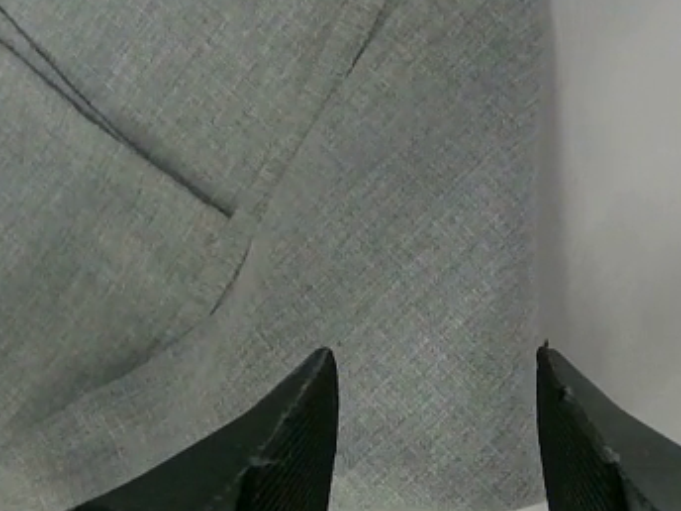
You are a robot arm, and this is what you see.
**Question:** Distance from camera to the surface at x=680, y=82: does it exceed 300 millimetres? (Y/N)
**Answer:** N.

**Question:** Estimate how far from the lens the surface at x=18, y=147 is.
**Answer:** Around 269 millimetres.

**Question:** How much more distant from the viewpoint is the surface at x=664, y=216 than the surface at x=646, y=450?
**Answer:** Around 127 millimetres.

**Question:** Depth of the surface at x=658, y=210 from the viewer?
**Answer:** Around 220 millimetres.

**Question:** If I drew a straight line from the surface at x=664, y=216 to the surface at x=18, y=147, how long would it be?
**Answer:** Around 208 millimetres.

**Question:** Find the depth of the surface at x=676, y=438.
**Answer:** Around 225 millimetres.

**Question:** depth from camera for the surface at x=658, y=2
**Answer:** Around 214 millimetres.

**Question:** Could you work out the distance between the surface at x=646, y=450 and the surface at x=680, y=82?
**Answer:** Around 156 millimetres.

